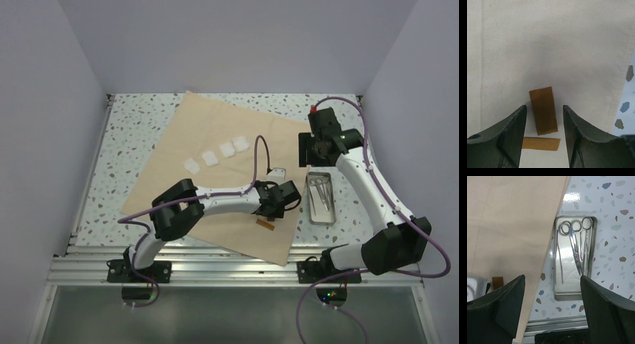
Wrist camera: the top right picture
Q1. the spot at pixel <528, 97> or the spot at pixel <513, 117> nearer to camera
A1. The spot at pixel <513, 117>.

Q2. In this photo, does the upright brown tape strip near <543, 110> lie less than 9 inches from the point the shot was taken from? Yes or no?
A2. Yes.

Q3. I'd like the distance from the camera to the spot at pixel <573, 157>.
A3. 3.5 inches.

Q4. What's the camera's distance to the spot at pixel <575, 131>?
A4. 3.2 inches.

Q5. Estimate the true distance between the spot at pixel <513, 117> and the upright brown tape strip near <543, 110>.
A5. 2.1 inches.

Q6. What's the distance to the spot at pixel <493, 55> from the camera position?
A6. 5.2 inches.

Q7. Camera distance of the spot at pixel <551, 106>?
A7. 6.2 inches.

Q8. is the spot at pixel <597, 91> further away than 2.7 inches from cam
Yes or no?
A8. Yes.

